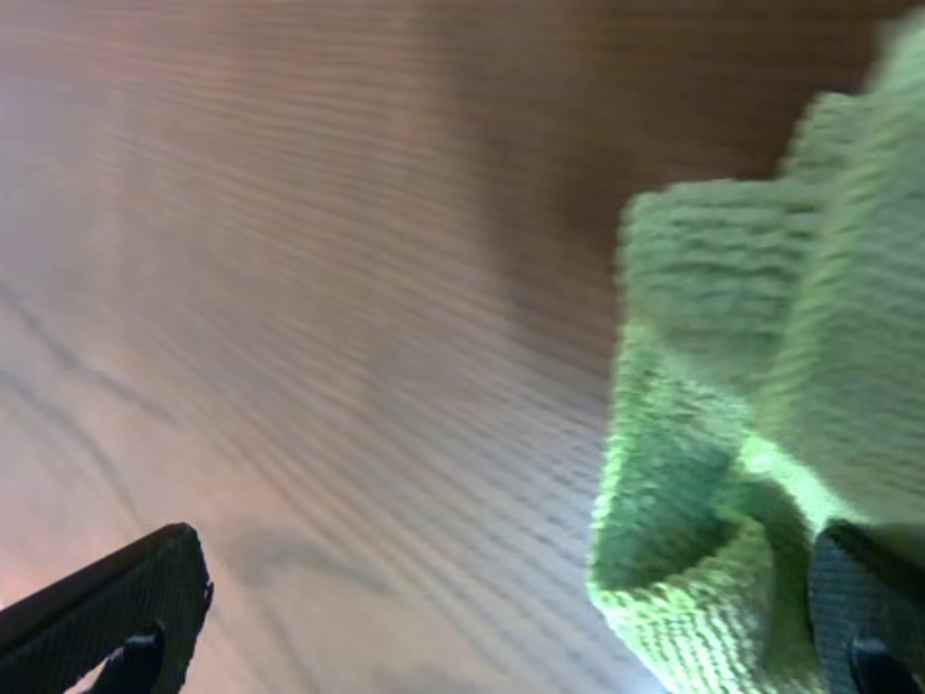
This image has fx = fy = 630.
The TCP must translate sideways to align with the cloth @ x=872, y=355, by 5.3 centimetres to the right.
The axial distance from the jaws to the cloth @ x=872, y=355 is 0.8 centimetres.
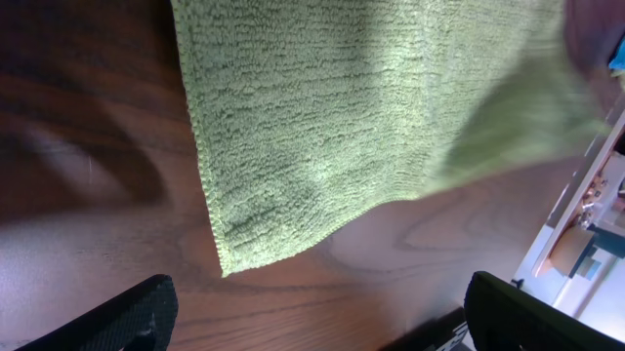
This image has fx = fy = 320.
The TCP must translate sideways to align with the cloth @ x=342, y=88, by 1.3 centimetres to the right.
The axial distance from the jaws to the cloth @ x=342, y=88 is 7.6 centimetres.
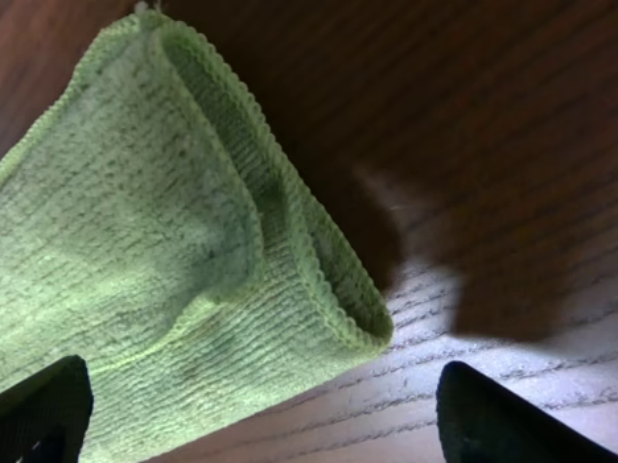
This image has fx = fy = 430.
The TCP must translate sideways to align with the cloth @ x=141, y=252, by 3.0 centimetres to the left.
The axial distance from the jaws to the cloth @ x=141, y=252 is 2.6 centimetres.
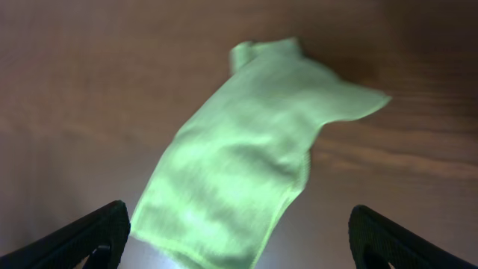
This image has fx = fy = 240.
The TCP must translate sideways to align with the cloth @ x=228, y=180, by 1.0 centimetres to the left.
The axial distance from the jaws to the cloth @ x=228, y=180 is 14.3 centimetres.
